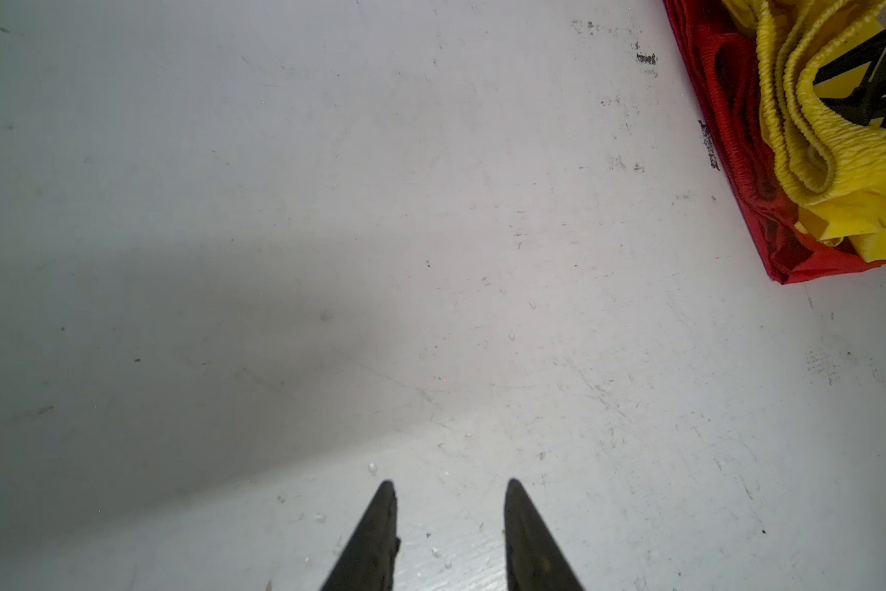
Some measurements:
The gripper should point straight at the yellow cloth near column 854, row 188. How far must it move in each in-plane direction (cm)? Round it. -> Right by 30 centimetres and up by 4 centimetres
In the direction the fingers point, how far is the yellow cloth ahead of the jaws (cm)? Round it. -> 19 centimetres
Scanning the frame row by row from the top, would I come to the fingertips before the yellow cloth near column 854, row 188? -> No
